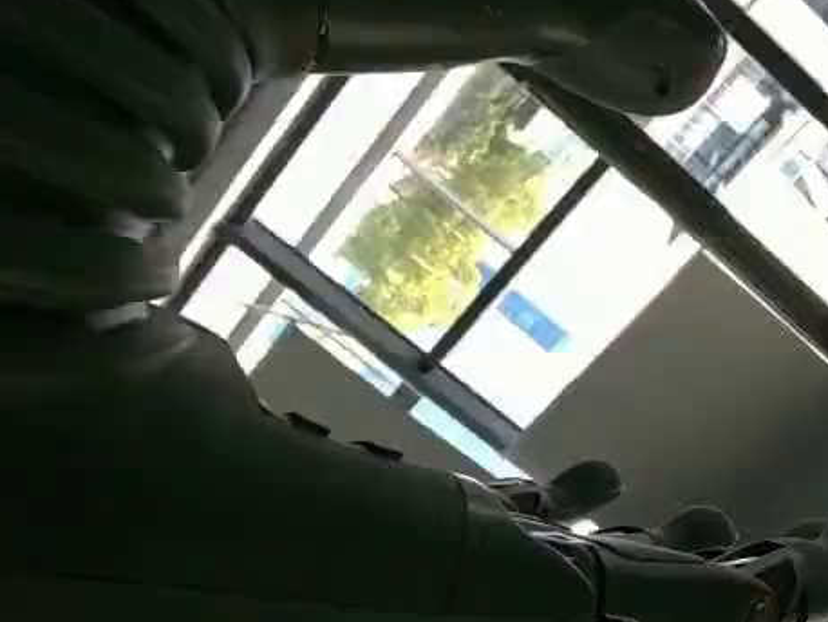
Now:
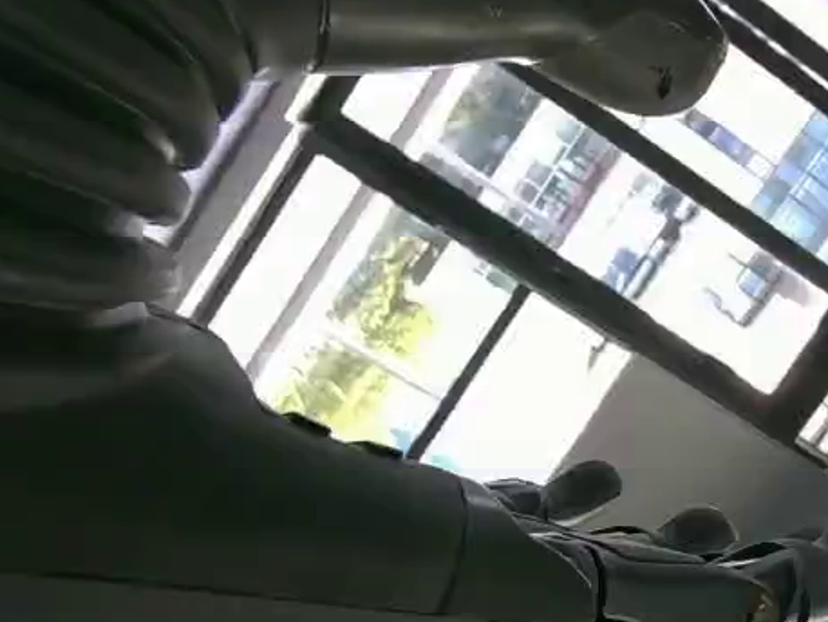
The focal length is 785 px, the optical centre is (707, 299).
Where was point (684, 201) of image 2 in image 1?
[785, 91]
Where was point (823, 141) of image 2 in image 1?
out of view
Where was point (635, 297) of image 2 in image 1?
[722, 181]
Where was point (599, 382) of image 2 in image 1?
[671, 262]
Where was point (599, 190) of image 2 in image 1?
hidden
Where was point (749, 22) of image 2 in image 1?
out of view
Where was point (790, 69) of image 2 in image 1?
out of view
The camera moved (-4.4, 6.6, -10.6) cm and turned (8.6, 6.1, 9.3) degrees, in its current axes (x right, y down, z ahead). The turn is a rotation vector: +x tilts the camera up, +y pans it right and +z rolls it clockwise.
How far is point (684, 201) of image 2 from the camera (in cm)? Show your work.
In image 1: (785, 91)
Lens distortion: small
Corrected for the turn = (785, 91) rotated by (-8.6, -6.1, -9.3) degrees = (676, 210)
Parallax in y = 210 - 201 = 9 px, too small to triangulate
Depth by eye ≈ 338.6 cm
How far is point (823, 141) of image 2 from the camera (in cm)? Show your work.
In image 1: out of view, so can't triangulate
Depth by eye ≈ 340.5 cm
